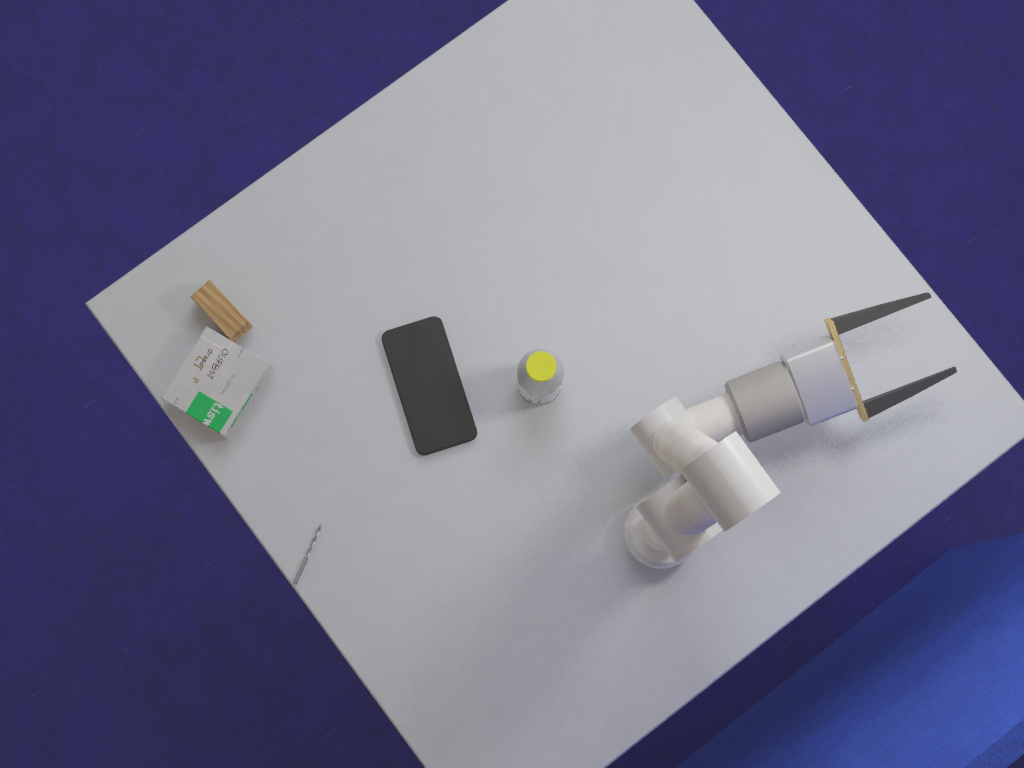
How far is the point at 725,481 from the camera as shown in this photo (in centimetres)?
128.4

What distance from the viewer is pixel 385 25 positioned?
243.1cm

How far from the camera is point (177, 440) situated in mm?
2320

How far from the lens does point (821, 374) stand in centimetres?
154.8

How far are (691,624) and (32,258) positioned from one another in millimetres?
1259

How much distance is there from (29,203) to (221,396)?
90.9 centimetres

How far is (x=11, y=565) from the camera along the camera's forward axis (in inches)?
90.09

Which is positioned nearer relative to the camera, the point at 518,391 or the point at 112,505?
the point at 518,391

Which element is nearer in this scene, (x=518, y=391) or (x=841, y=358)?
(x=841, y=358)

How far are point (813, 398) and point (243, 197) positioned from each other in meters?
0.65

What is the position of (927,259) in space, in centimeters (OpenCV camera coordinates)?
(63.4, -19.0, 237.1)

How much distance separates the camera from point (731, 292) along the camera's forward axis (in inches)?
66.35

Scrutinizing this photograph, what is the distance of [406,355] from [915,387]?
1.738 feet

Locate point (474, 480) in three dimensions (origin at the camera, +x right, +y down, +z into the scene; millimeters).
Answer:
(-40, 102, 1650)

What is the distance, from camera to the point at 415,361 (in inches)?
65.46

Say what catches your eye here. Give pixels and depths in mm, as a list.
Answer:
- bottle (540, 377): 1560 mm
- block (221, 311): 1650 mm

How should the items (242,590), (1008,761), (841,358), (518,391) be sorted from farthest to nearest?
1. (242,590)
2. (518,391)
3. (841,358)
4. (1008,761)

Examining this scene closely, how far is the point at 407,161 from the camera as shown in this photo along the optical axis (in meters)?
1.71
